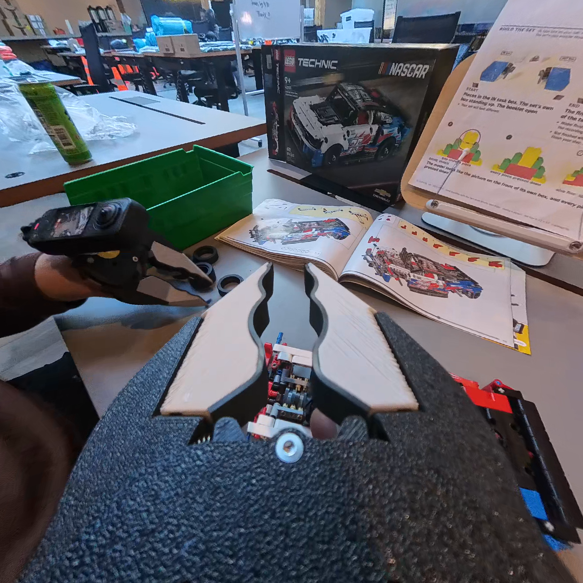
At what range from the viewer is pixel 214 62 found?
103.11 inches

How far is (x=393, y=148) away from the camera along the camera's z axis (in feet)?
1.650

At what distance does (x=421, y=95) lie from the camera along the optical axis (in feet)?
1.387

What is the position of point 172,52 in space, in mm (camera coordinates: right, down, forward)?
(-1242, -2486, 2549)

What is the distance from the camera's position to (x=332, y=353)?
79 mm

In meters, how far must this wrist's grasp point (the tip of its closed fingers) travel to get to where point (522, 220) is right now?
0.423

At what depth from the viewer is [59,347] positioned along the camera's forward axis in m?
1.122

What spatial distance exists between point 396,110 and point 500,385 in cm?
49.1

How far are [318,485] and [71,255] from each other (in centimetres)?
30.4

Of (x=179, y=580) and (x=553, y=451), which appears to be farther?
(x=553, y=451)

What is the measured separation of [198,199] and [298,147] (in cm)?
40.7

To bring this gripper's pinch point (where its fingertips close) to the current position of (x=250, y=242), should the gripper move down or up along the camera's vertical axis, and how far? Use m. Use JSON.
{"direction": "up", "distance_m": 0.079}

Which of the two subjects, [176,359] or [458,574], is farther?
[176,359]

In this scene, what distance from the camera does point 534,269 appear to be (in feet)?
1.369

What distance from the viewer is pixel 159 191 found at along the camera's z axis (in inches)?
22.15

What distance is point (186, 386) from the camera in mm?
68

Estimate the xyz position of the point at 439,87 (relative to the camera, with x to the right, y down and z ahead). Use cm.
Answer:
(25.8, -35.6, 42.6)

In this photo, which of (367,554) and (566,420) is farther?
(566,420)

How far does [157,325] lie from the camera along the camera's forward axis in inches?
13.86

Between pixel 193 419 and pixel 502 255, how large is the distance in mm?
568

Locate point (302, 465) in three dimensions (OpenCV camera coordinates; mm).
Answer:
(2, 35, 50)

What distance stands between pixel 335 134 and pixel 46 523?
771mm

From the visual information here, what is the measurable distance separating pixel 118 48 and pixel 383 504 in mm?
6297

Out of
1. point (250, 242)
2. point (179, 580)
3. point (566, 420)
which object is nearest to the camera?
point (179, 580)

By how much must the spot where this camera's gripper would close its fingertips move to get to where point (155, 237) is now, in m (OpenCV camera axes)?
(-0.173, -0.055, 0.161)

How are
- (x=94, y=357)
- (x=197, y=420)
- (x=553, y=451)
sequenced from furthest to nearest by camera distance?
(x=94, y=357), (x=553, y=451), (x=197, y=420)

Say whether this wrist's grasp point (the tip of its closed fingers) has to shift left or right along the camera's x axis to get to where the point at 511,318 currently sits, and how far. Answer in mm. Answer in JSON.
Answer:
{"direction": "right", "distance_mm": 313}
